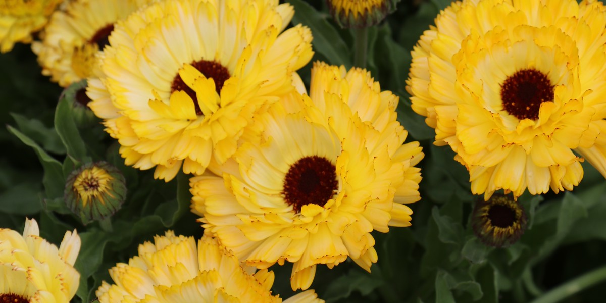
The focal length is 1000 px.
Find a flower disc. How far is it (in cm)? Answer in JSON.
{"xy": [499, 220], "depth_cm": 29.1}
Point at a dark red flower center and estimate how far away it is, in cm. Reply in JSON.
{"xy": [309, 182], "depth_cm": 30.0}
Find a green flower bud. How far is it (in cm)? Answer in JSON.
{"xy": [95, 191], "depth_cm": 29.5}
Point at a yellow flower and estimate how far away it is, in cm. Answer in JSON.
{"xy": [310, 188], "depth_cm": 29.8}
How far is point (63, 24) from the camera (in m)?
0.376
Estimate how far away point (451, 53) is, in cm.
28.3
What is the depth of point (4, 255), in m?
0.277
